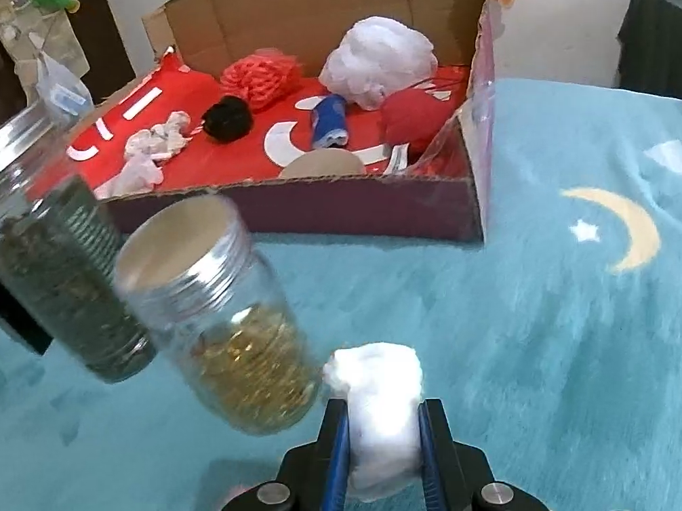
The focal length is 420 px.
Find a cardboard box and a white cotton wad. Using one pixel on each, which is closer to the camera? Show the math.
Cardboard box: at (295, 3), depth ≈ 32.8 cm
White cotton wad: at (378, 380), depth ≈ 11.7 cm
Compare the depths: 11.7 < 32.8
Closer: white cotton wad
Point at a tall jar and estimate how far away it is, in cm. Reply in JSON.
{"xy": [190, 273], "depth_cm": 9.3}
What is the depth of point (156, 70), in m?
0.36
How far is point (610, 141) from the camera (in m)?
0.24
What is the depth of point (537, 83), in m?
0.32
